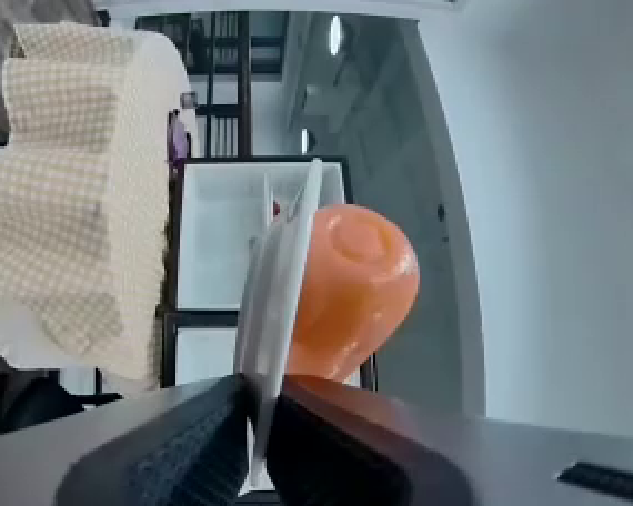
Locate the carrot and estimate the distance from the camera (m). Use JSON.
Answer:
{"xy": [352, 280], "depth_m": 0.102}

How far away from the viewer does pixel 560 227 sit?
185.4 centimetres

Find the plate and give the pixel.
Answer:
(276, 267)

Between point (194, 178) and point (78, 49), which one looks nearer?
point (78, 49)

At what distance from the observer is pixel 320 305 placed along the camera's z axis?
10.3 cm

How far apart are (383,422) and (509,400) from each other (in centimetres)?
196.2

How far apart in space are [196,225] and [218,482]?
0.919 m

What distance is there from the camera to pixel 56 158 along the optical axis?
0.394 m

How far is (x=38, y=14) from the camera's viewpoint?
0.908 meters

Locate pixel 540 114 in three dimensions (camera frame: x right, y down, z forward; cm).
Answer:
(157.2, -89.9, 202.8)

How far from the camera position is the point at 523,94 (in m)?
2.026

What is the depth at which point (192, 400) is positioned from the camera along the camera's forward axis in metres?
0.089

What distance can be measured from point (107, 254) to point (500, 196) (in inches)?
77.06

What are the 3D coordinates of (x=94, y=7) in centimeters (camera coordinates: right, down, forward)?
(-125.7, -142.5, 136.7)

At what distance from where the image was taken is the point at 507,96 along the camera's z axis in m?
1.988

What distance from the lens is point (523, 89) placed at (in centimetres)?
203.4

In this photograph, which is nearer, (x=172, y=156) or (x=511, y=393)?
(x=172, y=156)

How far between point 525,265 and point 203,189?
172.0cm

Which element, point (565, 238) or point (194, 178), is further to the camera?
point (565, 238)
